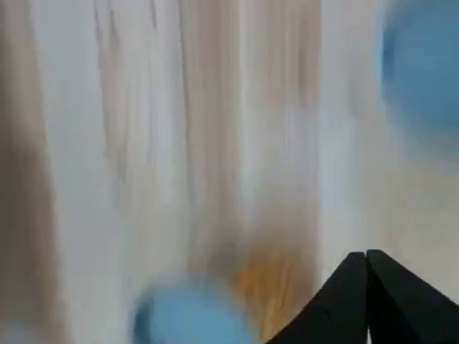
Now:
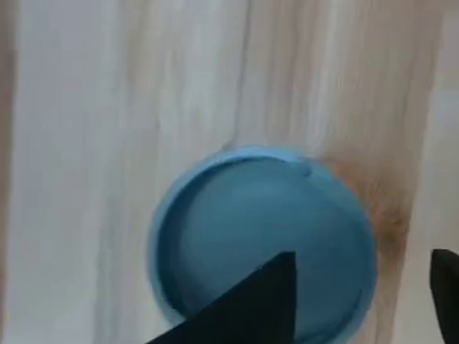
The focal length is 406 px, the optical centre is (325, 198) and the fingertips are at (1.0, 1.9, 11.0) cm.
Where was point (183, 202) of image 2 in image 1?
[147, 310]
